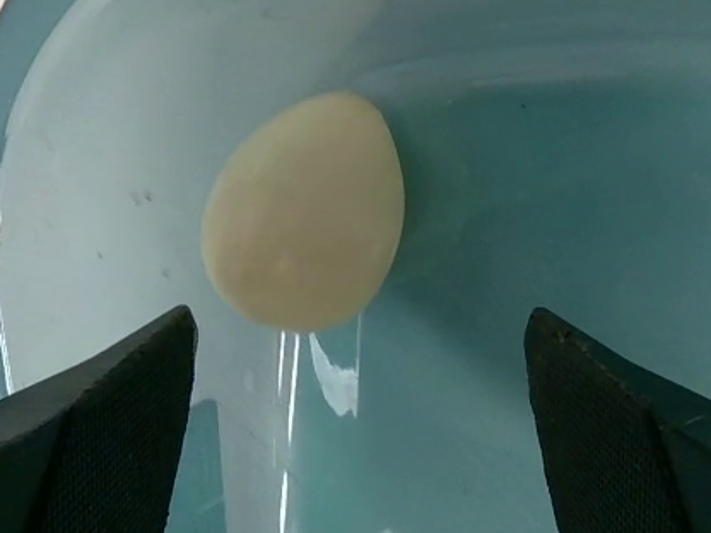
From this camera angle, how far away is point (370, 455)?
20.5cm

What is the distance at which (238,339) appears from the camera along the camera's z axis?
0.722ft

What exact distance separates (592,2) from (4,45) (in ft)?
0.684

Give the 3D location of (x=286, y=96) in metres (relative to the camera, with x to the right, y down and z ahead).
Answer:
(-0.020, -0.049, 0.194)

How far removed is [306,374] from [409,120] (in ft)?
0.277

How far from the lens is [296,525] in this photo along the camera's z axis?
223 millimetres

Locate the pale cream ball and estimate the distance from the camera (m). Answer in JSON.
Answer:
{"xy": [305, 210], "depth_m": 0.171}

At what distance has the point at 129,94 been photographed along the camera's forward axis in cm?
22.4

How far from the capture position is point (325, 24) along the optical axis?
18.3 centimetres

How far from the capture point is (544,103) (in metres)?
0.162

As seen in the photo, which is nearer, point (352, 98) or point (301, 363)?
point (352, 98)

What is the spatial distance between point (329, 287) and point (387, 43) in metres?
0.065

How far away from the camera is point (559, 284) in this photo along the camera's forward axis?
170mm

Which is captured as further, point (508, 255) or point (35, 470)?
point (508, 255)

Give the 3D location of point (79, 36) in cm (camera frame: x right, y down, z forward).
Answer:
(-9.4, -7.8, 23.0)

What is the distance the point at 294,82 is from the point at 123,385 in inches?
4.57

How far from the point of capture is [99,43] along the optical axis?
0.226 meters

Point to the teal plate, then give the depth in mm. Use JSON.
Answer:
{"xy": [660, 216], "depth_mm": 157}

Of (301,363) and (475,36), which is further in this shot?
(301,363)
